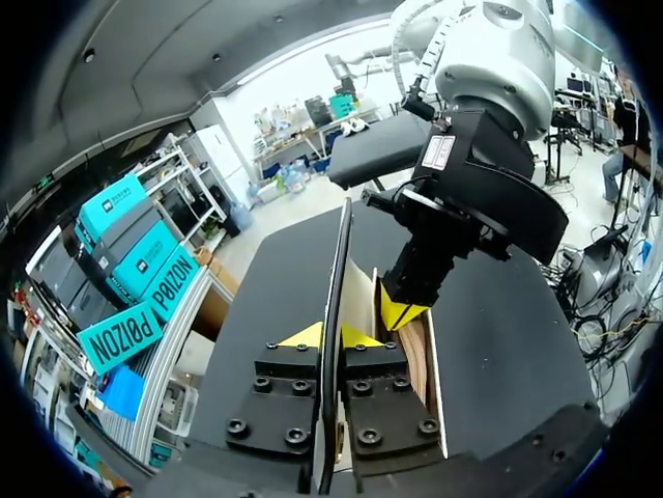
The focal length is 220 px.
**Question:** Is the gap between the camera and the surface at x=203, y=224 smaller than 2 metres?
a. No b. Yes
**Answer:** a. No

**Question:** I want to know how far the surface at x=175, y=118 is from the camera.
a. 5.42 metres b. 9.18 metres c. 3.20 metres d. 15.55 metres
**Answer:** c. 3.20 metres

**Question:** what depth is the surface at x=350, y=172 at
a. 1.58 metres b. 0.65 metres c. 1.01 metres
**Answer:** c. 1.01 metres

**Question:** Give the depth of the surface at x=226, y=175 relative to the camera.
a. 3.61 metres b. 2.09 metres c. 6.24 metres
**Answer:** a. 3.61 metres

